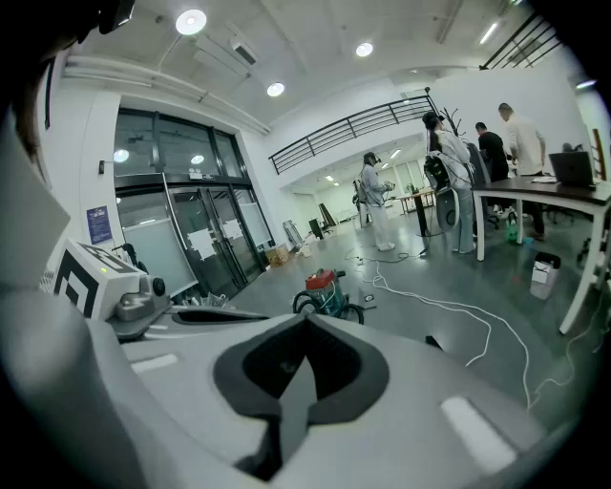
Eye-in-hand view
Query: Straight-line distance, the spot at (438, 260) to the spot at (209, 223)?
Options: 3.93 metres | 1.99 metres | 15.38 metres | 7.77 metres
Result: 3.93 metres
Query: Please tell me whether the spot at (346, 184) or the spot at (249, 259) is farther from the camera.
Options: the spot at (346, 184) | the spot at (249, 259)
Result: the spot at (346, 184)
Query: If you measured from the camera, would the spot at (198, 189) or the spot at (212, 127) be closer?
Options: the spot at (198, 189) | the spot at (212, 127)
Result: the spot at (198, 189)
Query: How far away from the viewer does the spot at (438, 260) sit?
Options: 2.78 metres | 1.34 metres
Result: 1.34 metres
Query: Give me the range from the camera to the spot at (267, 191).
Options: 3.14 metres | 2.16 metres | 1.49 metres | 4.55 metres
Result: 4.55 metres
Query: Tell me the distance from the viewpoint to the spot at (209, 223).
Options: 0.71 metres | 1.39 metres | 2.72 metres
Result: 2.72 metres
